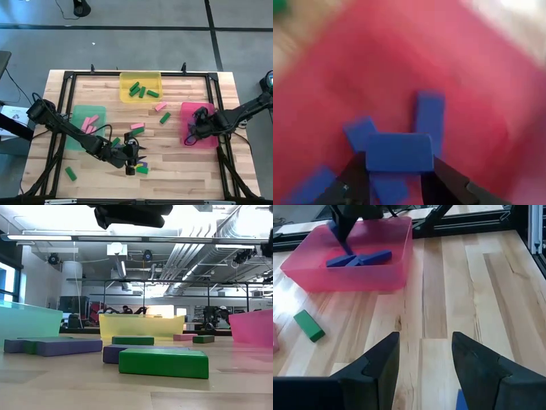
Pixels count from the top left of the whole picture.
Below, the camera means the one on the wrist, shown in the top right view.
Width-wise, the blue-purple block located at x=399, y=153 comes in at 13mm.
In the real world, the longest dimension of the blue-purple block located at x=399, y=153 is about 24mm.
In camera coordinates, the blue-purple block located at x=399, y=153 has a depth of 78mm.
